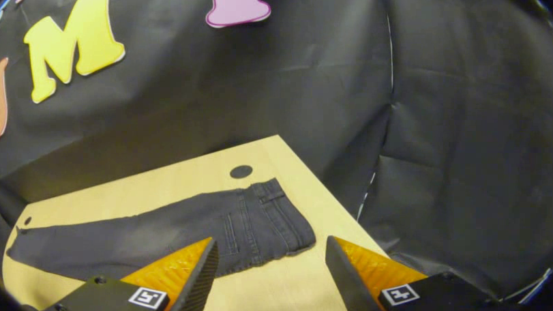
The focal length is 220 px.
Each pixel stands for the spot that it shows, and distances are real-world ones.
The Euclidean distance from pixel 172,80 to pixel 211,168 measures 267 mm.
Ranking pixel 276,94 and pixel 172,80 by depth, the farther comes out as pixel 276,94.
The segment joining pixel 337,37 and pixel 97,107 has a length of 693 mm.
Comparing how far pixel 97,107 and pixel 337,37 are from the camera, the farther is pixel 337,37.
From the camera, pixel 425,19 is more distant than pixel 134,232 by 68 mm.
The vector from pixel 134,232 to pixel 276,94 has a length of 502 mm.
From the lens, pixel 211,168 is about 523 mm away.
